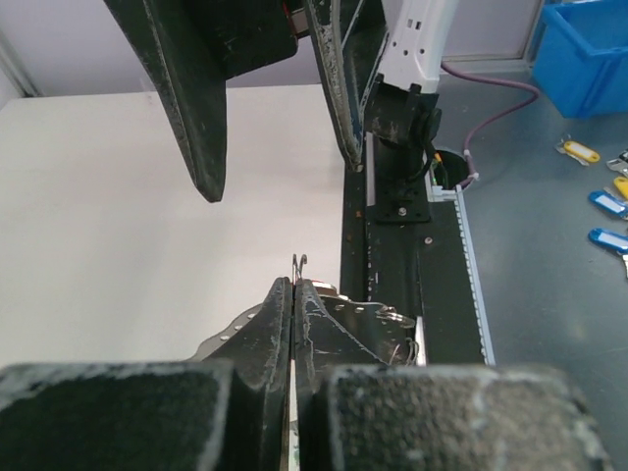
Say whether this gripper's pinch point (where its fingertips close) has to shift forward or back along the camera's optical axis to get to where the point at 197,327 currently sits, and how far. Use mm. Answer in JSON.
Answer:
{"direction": "forward", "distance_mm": 346}

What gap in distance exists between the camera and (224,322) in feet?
1.627

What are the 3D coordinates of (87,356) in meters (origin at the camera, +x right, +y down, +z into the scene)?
(-0.266, 0.142, 0.482)

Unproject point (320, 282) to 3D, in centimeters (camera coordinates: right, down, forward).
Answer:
(0.7, 5.8, 52.4)

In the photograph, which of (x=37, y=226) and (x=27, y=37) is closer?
(x=37, y=226)

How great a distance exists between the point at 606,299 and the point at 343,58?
475 mm

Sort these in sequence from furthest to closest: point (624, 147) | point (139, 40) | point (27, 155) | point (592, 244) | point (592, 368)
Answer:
point (27, 155) > point (624, 147) > point (592, 244) > point (592, 368) > point (139, 40)

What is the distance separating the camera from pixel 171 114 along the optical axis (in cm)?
14.6

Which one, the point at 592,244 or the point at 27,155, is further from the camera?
the point at 27,155

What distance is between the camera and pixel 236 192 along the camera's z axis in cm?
62.9

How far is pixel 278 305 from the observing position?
0.373ft

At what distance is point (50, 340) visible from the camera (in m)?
0.499

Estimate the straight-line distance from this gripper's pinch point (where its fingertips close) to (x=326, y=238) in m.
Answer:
0.414

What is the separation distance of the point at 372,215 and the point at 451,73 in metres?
0.350

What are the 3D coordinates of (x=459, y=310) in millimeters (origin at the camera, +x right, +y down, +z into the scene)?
(163, 84, 479)

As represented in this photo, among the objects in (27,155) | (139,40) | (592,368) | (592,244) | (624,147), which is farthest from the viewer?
(27,155)

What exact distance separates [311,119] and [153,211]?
306 mm

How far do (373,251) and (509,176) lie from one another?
23.3 cm

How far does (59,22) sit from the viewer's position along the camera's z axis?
78.4 centimetres

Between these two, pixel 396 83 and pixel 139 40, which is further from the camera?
pixel 396 83

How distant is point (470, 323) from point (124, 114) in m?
0.701

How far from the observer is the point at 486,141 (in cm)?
65.1

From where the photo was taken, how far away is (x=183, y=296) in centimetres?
52.3

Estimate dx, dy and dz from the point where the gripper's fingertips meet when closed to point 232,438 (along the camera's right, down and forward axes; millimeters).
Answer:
(0, 1, -110)

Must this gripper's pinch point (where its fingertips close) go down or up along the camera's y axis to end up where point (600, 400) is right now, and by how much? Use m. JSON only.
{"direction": "down", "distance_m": 0.140}

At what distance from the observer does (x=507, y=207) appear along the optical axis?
56.7cm

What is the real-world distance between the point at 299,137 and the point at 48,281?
1.406 feet
